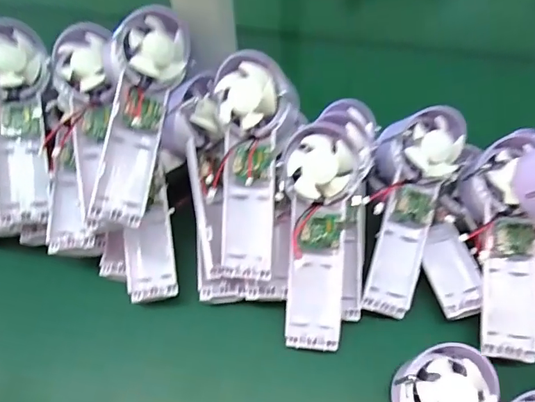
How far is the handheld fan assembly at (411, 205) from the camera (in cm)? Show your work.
Opposite edges: (433, 106), (383, 315)
Real span ≈ 18.7 cm
Span in the image = sqrt((433 - 383)^2 + (315 - 106)^2) = 215 px
Focal length ≈ 440 px
Distance = focal length * real span / span in the image = 440 * 18.7 / 215 = 38.3 cm
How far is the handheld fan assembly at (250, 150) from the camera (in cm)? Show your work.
Opposite edges: (255, 50), (255, 280)
Real span ≈ 18.6 cm
Span in the image = 280 - 50 = 230 px
Distance = focal length * real span / span in the image = 440 * 18.6 / 230 = 35.6 cm
